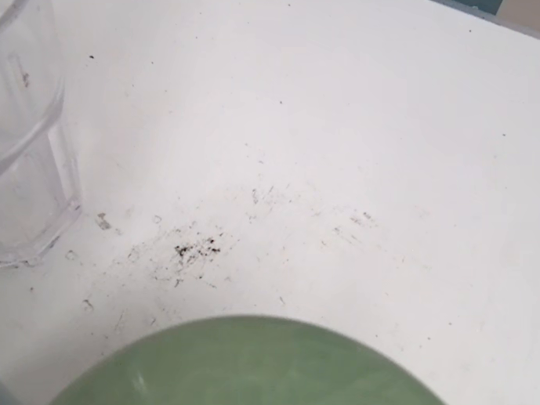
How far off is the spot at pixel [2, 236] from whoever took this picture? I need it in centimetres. 17.5 cm
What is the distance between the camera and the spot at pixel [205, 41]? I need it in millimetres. 271 mm
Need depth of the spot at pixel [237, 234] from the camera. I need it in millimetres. 208 mm
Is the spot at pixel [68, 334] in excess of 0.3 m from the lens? no
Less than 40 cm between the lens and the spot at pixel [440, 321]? yes
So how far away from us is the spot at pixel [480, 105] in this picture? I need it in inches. 10.2 in
